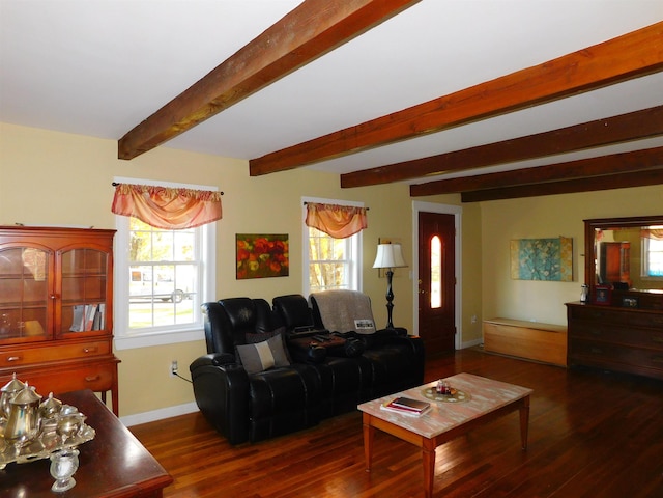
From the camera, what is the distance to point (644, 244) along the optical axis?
17.0ft

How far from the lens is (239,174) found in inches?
175

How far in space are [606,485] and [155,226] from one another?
12.9ft

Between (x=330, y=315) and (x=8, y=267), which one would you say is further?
(x=330, y=315)

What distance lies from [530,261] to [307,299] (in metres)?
3.61

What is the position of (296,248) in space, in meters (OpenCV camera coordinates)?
(-0.40, -0.01, 4.89)

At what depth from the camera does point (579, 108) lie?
2.86 m

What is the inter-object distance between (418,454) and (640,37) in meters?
2.84

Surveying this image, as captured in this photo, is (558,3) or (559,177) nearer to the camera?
(558,3)

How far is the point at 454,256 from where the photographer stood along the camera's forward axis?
6676 millimetres

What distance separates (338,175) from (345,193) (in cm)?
24

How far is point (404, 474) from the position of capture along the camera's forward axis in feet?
9.45

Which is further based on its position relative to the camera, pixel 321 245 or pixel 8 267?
pixel 321 245

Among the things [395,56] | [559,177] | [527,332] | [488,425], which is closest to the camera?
[395,56]

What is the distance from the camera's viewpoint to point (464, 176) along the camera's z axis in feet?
17.6

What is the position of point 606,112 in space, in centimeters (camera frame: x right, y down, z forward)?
(188, -93, 293)

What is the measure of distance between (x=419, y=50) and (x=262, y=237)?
9.46 feet

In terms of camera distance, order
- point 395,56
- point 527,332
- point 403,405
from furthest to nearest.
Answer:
point 527,332, point 403,405, point 395,56

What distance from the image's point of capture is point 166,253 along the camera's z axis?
410cm

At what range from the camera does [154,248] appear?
159 inches

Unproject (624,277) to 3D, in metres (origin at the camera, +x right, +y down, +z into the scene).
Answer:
(3.62, 0.35, 5.30)

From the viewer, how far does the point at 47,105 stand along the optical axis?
9.36ft

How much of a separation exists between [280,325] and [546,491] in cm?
259
